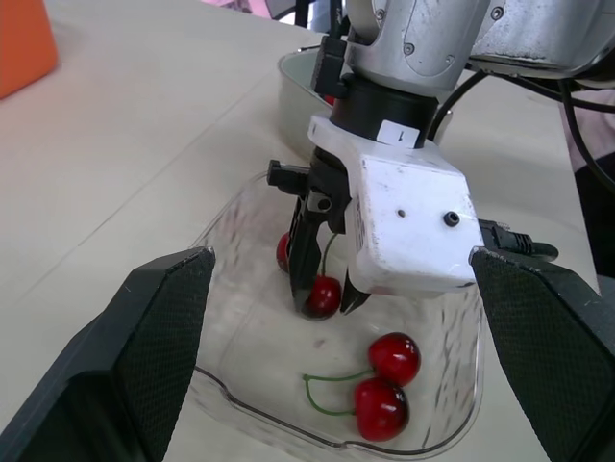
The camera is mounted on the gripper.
[INFO] point-to-point distance point (176,269)–point (397,121) (cm): 12.0
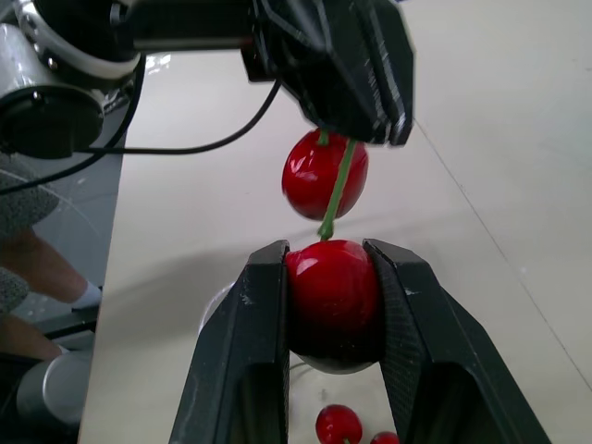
[INFO] point-to-point distance point (116,287)–point (402,409) (cm): 38.1
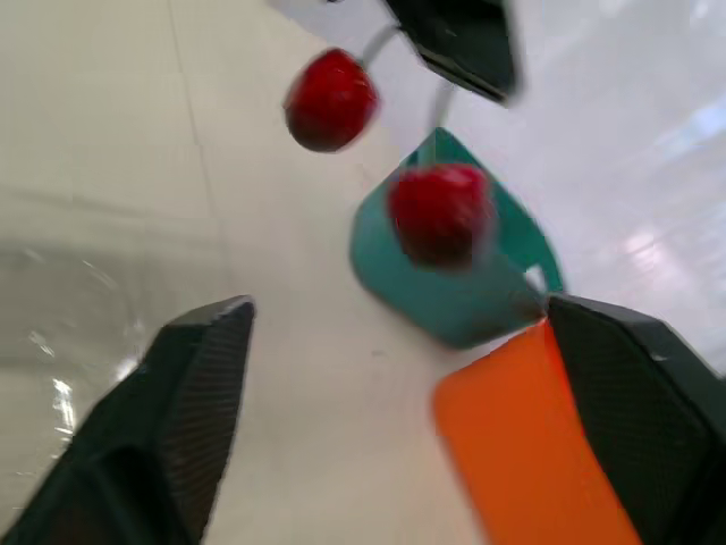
[INFO] point-to-point distance point (556,283)–point (607,457) (cm): 55.7
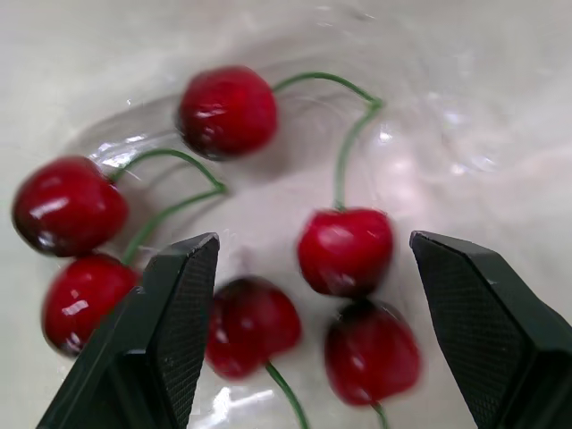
[INFO] point-to-point distance point (307,95)–point (507,229) (cm): 8.8
